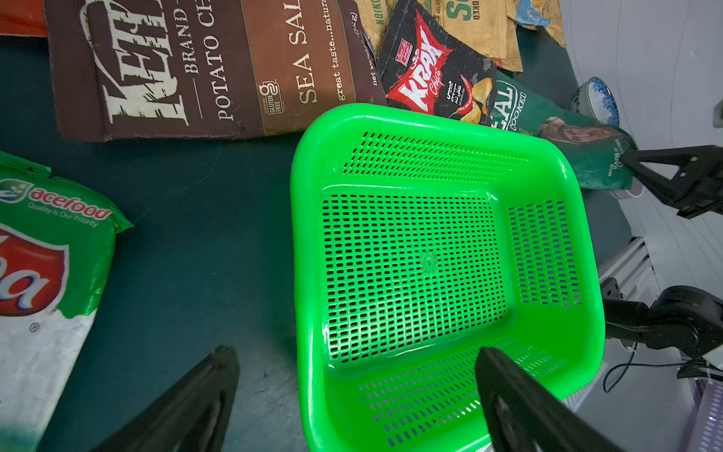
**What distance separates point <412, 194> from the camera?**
Estimated at 32.6 cm.

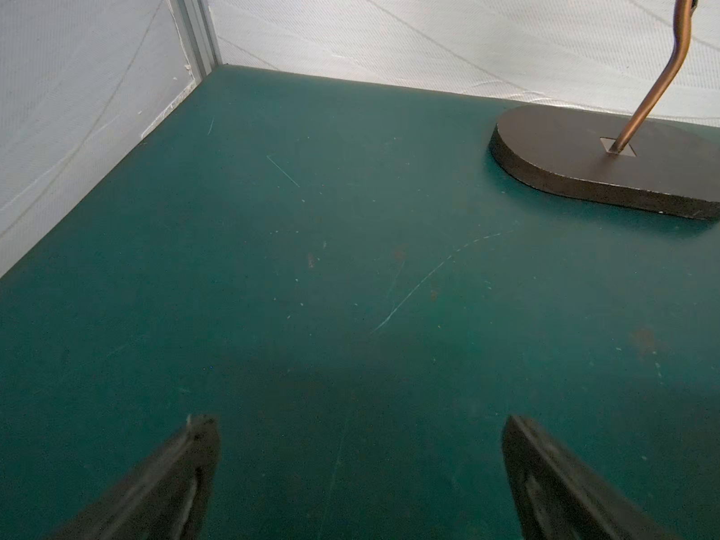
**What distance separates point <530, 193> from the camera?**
Estimated at 25.7 cm.

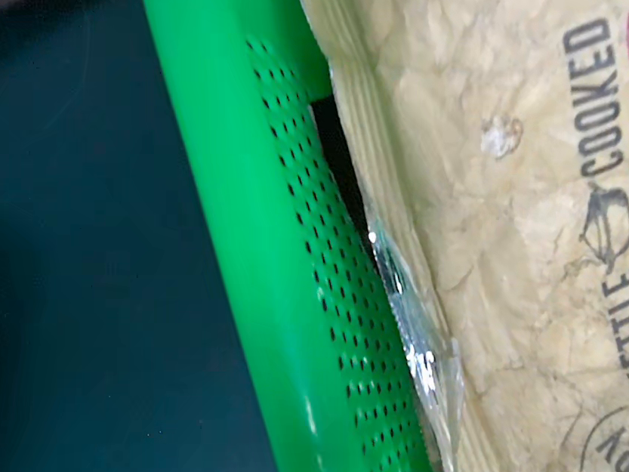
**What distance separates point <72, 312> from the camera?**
Estimated at 22.3 cm.

